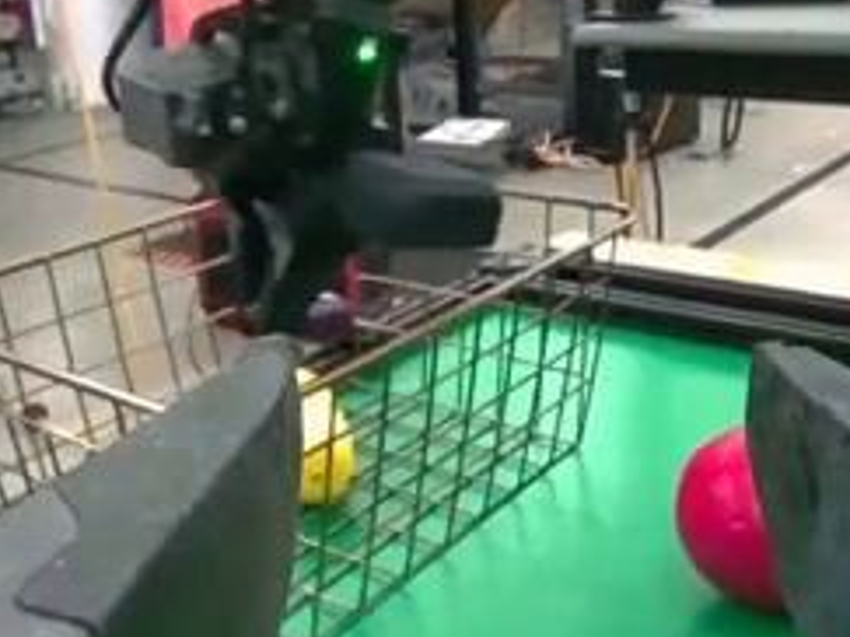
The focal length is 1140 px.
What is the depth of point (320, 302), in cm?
50.8
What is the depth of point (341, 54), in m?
0.445
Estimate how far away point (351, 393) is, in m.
0.652
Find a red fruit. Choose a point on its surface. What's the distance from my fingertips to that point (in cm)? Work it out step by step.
Where the fingertips would meet: pixel (531, 391), depth ≈ 11.0 cm
Red fruit: pixel (715, 509), depth ≈ 42.2 cm
Ahead = object depth - fingertip depth = 42.2 - 11.0 = 31.2 cm
Right of the fingertips ≈ 9.7 cm
Down from the fingertips ≈ 9.9 cm
Straight-line distance = √(ahead² + right² + down²) = √(31.2² + 9.7² + 9.9²) = 34.1 cm
